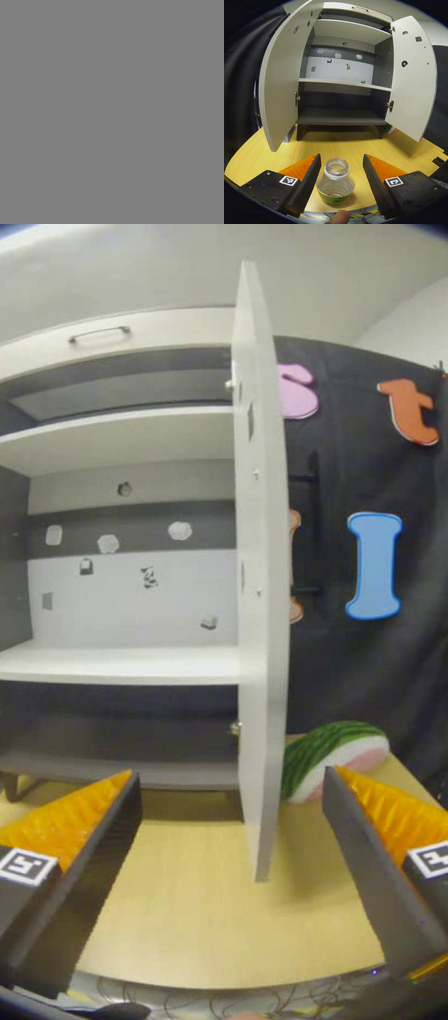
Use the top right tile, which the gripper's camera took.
[request] camera to the point at (x=357, y=174) distance pls
[reply] 0.276 m
[request] Which is the closer of the two, the point at (x=353, y=103) or the desk seen at (x=277, y=160)?
[reply] the desk seen at (x=277, y=160)
[request] From the camera, how far is the point at (x=348, y=116)?
[reply] 0.534 m
